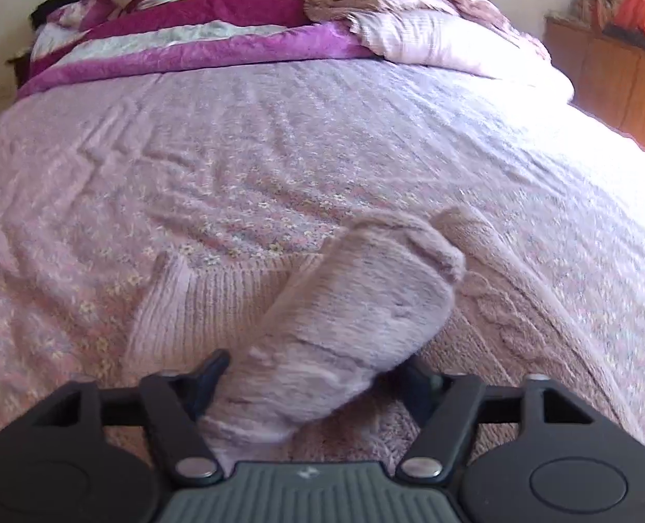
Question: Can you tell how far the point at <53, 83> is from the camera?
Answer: It's about 81.2 cm away.

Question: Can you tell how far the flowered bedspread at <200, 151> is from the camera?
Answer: It's about 44.0 cm away.

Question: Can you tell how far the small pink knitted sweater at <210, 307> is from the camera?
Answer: It's about 20.2 cm away.

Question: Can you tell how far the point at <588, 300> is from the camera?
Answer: It's about 25.6 cm away.

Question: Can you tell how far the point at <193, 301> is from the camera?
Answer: It's about 20.6 cm away.

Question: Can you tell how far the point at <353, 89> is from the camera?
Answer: It's about 71.5 cm away.

